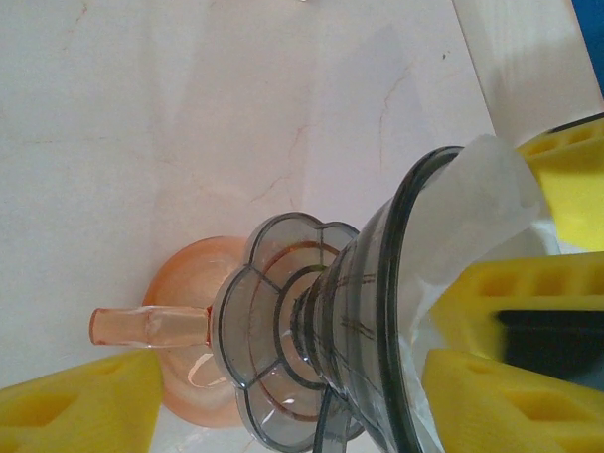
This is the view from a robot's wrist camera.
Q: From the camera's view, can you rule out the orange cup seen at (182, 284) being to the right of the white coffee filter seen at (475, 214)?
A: Yes.
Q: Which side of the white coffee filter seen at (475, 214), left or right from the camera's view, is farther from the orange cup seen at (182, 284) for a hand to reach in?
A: Right.
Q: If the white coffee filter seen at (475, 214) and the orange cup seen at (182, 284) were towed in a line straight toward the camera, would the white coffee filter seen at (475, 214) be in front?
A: Yes.
